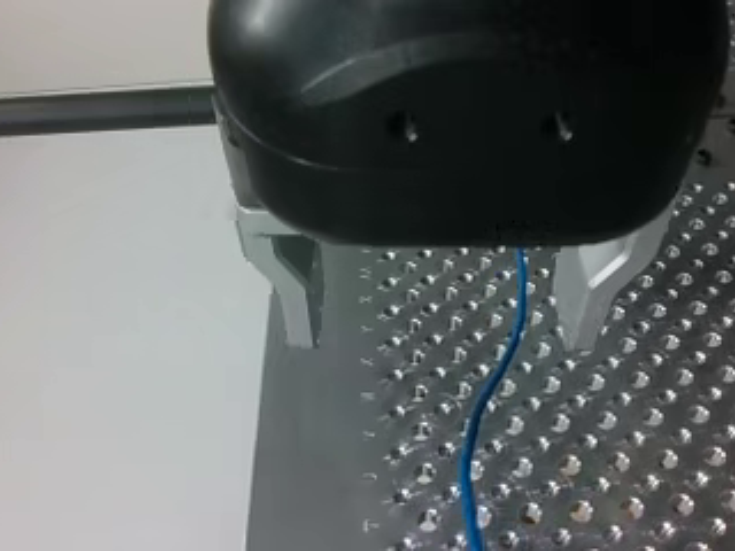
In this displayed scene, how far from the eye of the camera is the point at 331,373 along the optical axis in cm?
32.6

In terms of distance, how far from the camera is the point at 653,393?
306 millimetres

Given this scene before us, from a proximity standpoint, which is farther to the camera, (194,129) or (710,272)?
(194,129)

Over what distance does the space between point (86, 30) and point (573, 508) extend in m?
1.675

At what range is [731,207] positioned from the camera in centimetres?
38.7

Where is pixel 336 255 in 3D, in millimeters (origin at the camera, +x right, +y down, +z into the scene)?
(-17, -11, 381)

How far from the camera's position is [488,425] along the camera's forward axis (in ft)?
0.986

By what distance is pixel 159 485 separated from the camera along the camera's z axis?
0.301 m

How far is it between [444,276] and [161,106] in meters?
0.304

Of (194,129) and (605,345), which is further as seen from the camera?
(194,129)

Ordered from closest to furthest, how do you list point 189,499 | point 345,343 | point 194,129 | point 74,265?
point 189,499, point 345,343, point 74,265, point 194,129

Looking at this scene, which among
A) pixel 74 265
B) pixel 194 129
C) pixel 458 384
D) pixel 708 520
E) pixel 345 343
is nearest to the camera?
pixel 708 520

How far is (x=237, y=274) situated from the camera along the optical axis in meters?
0.393

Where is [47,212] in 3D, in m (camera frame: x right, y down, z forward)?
(-0.202, -0.040, 0.451)

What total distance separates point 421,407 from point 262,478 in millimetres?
75

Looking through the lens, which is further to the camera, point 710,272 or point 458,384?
point 710,272

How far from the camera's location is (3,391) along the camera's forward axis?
34.4 centimetres

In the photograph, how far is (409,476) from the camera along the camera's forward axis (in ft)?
0.940

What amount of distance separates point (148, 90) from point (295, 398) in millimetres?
340

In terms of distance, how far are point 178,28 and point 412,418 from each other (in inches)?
60.44

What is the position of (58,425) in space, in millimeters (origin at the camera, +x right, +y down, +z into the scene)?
(-143, 70, 327)

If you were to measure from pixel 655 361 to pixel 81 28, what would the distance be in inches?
64.68

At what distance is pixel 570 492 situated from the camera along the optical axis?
0.907ft
